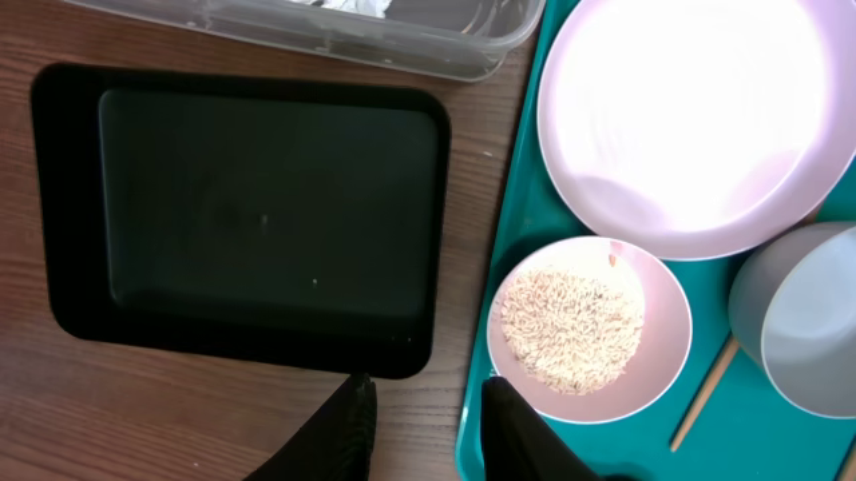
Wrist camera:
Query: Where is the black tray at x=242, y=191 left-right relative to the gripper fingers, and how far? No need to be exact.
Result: left: 13cm
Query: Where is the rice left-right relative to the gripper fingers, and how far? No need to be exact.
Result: right: 10cm
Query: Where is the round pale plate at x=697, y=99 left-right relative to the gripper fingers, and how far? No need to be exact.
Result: right: 17cm
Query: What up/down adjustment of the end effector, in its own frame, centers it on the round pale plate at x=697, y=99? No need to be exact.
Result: up: 3cm
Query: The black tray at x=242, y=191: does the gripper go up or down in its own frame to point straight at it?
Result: down
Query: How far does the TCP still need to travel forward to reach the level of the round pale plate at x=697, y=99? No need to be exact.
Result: approximately 21cm
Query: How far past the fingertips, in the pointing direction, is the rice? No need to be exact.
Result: approximately 17cm
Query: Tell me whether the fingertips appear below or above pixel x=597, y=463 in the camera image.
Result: above
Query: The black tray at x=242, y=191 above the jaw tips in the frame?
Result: yes
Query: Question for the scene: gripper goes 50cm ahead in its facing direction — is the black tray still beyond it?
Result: no
